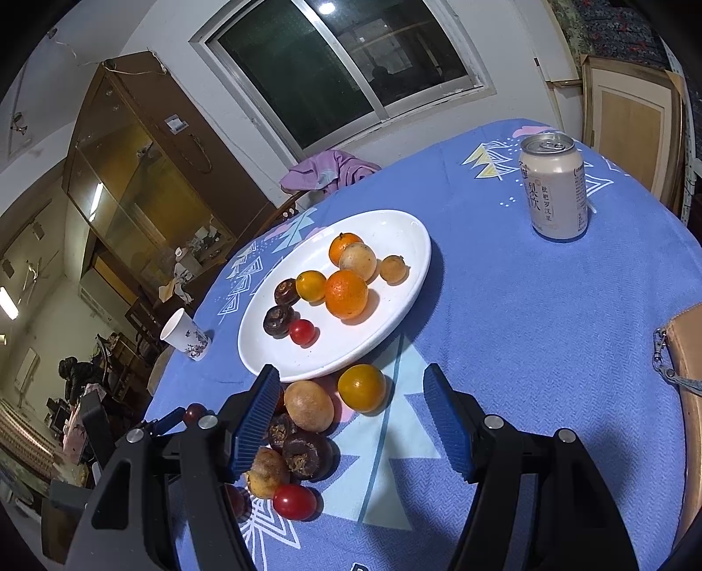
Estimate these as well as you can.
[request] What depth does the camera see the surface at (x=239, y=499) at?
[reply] 179 millimetres from the camera.
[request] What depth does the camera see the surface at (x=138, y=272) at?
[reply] 1590 millimetres from the camera.
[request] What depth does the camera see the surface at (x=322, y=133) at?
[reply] 1313 millimetres from the camera.
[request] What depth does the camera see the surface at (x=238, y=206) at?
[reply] 1278 millimetres from the camera.
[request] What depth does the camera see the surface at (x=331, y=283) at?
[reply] 253 millimetres from the camera.
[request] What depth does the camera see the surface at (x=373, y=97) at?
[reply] 1079 millimetres from the camera.
